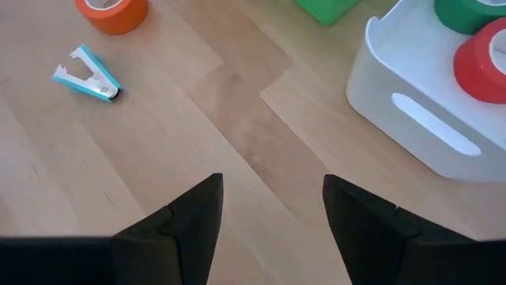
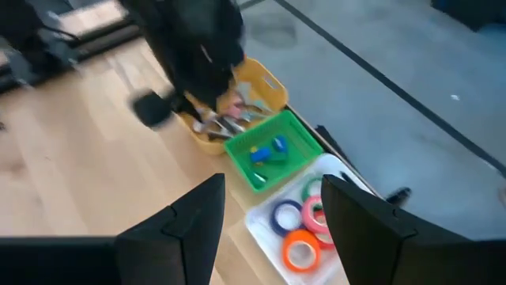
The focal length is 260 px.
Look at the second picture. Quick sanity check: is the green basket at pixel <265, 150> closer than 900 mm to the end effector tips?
Yes.
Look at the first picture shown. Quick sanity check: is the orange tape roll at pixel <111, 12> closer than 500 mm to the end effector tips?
Yes.
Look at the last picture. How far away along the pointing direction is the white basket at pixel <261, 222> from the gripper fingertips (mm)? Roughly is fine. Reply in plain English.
Close to 284 mm.
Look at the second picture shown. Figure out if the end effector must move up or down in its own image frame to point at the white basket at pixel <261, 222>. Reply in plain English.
Down, toward the white basket at pixel <261, 222>.
